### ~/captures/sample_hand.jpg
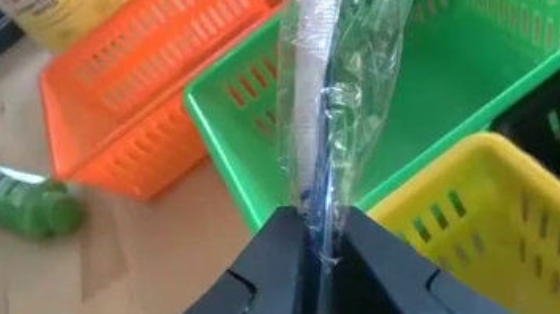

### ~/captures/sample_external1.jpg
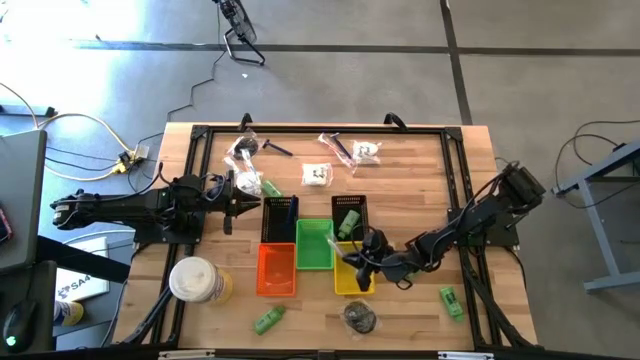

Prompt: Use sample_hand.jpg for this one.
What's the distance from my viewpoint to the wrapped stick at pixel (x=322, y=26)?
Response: About 11.2 cm from the camera.

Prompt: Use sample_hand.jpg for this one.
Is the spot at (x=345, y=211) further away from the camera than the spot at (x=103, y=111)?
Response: No

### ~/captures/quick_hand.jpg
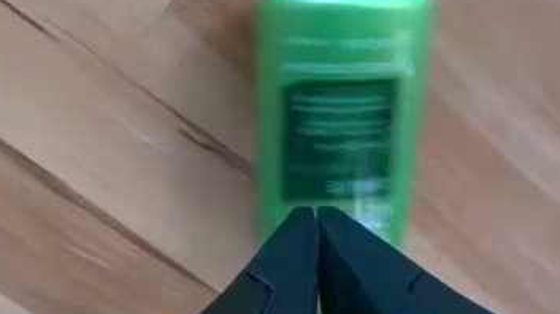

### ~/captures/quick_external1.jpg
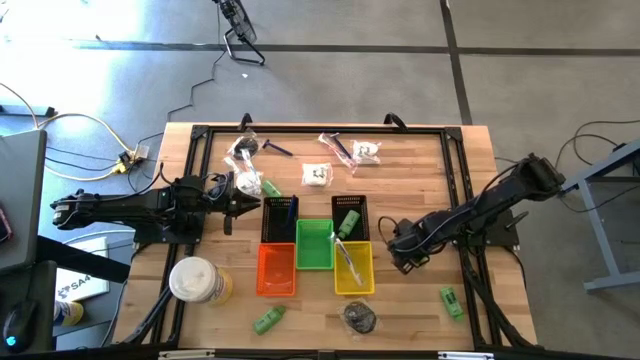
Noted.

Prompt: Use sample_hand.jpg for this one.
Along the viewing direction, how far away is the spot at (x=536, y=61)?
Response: Estimated at 22.0 cm.

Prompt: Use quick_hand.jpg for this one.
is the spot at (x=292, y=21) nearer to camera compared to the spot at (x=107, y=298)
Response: Yes

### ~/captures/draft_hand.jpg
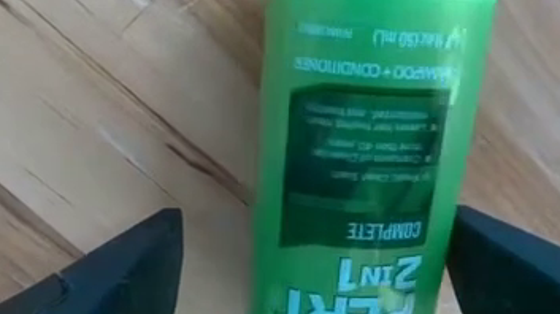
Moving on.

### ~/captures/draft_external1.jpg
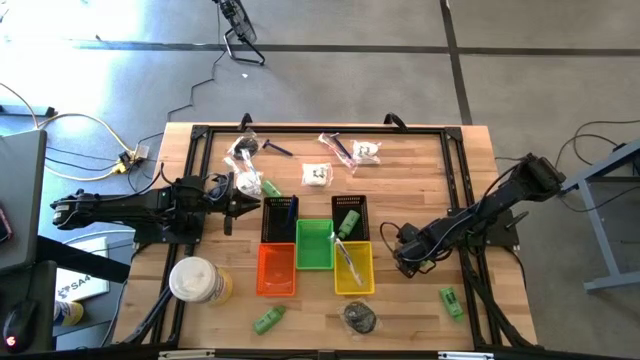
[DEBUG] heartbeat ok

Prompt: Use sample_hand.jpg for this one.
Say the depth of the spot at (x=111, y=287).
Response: Around 27.0 cm.

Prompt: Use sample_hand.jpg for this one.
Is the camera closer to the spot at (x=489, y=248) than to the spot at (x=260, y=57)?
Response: Yes

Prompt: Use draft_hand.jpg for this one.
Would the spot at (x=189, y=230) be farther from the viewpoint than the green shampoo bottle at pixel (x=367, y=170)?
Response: Yes

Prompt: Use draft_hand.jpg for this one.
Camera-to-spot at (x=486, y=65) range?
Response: Approximately 10.6 cm.

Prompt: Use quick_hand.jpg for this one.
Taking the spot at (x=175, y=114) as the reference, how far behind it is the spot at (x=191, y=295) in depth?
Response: The spot at (x=191, y=295) is 2.4 cm farther back.

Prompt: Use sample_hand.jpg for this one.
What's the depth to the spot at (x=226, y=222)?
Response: 25.8 cm from the camera.

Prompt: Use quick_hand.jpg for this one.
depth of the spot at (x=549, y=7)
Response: About 12.9 cm.

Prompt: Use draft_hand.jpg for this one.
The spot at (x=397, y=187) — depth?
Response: Roughly 8.7 cm from the viewpoint.

